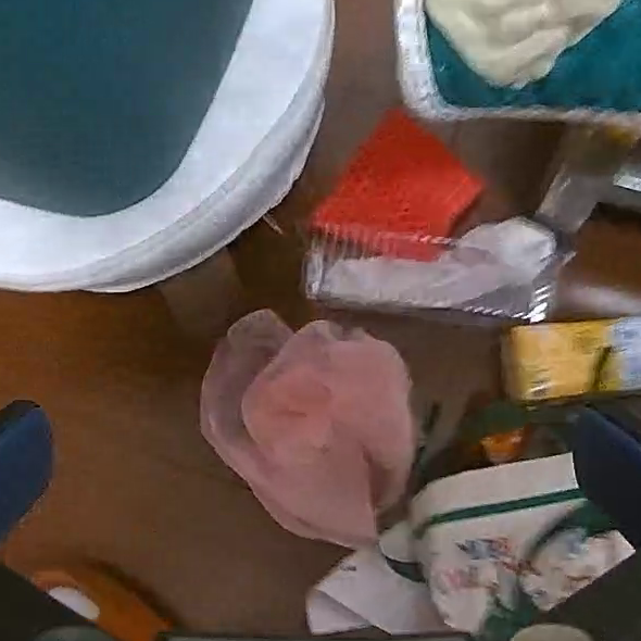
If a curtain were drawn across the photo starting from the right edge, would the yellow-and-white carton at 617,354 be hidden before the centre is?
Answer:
yes
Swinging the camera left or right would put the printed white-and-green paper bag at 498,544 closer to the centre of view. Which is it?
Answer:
right
